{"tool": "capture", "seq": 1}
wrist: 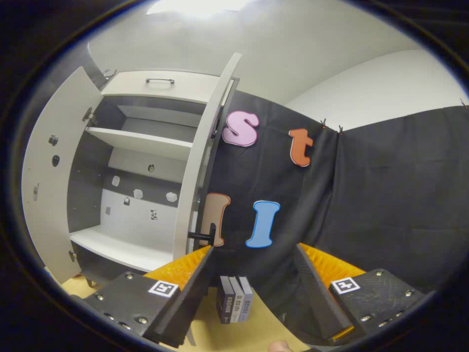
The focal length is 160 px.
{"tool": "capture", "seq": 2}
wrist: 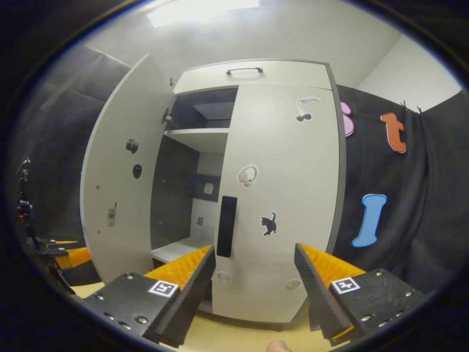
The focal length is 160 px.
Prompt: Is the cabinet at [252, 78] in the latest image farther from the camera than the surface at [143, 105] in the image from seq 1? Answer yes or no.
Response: No.

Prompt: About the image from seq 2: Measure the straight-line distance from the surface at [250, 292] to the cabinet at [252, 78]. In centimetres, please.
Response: 63.8 centimeters.

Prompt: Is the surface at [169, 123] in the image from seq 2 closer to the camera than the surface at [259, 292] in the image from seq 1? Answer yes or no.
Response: Yes.

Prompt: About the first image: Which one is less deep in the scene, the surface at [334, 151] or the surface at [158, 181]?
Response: The surface at [158, 181].

